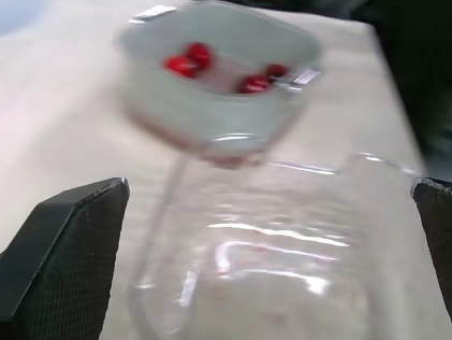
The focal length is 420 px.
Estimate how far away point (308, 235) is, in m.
0.30
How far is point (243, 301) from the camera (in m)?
0.26
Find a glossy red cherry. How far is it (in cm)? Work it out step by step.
Pixel: (200, 53)
Edge pixels: (190, 44), (211, 64)
Size in pixels = sqrt((211 - 190)^2 + (64 - 44)^2) = 29 px
Real size ≈ 2.8 cm
Depth = focal length * real size / size in pixels = 420 * 2.8 / 29 = 40.6 cm
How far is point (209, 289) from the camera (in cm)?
26.1
